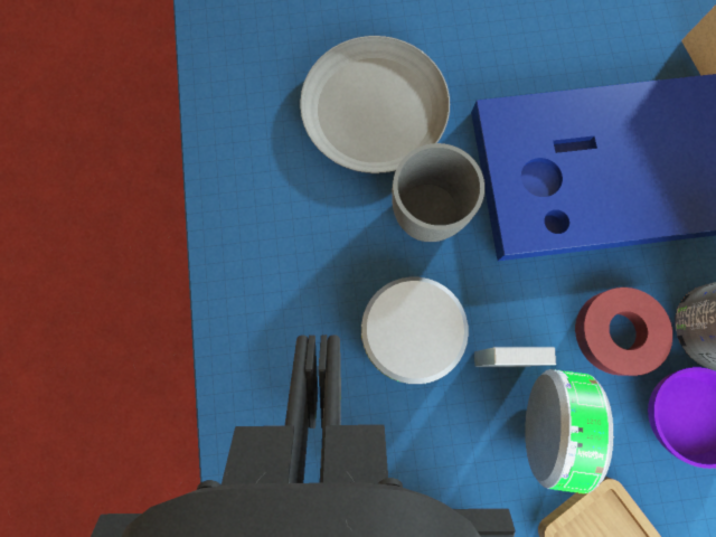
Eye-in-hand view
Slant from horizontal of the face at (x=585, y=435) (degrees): 1
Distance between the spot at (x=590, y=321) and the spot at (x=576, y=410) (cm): 10.1
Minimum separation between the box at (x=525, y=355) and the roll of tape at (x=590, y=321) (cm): 4.5
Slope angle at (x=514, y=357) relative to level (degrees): 1
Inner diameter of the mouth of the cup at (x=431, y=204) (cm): 6.3
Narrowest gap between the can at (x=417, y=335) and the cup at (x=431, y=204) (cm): 3.2
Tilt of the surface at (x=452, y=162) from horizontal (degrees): 88
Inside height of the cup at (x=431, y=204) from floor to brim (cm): 6.2
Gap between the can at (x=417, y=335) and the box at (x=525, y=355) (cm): 1.3
